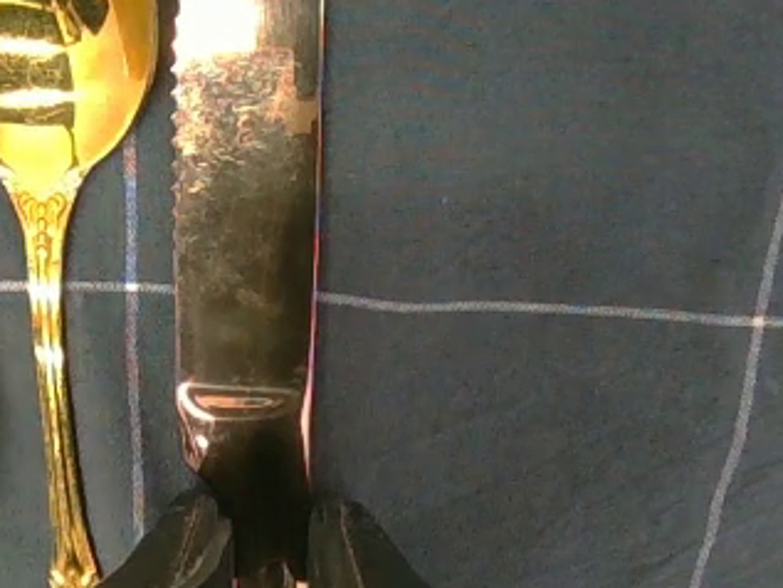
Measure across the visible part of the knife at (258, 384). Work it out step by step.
Real span ≈ 1.9 cm
Edge pixels: (178, 384), (309, 385)
Span in pixels = sqrt((309 - 178)^2 + (385 - 384)^2) = 131 px
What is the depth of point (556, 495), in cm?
14.6
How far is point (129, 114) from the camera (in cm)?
12.4
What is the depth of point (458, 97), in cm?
12.5
